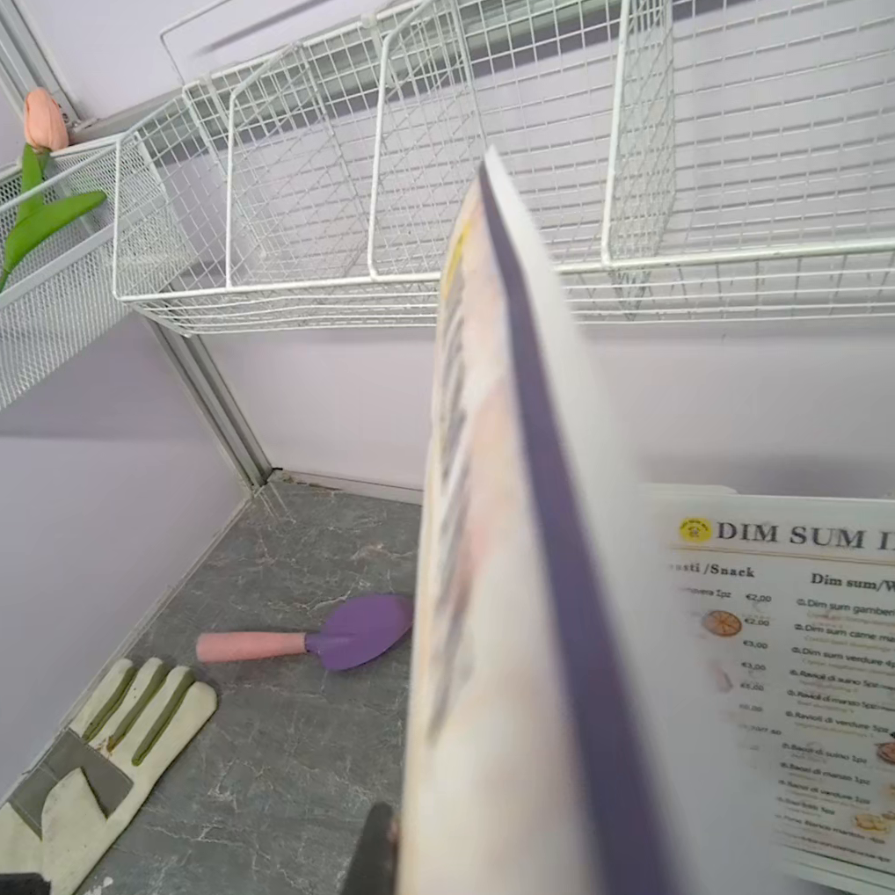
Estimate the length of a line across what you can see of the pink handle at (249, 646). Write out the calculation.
Physical span ≈ 10.0 cm
Edges: (196, 648), (304, 644)
Span in the image = √((304 − 196)² + (648 − 644)²) = 108 px
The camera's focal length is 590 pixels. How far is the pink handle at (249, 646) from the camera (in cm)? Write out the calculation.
Distance from the camera = focal length × physical span ÷ span in the image = 590 × 10.0 ÷ 108 = 54.6 cm
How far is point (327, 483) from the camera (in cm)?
73.2
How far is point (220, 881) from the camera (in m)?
0.43
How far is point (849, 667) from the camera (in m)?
0.26
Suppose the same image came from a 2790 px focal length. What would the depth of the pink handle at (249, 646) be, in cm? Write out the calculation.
Distance from the camera = focal length × physical span ÷ span in the image = 2790 × 10.0 ÷ 108 = 258.3 cm
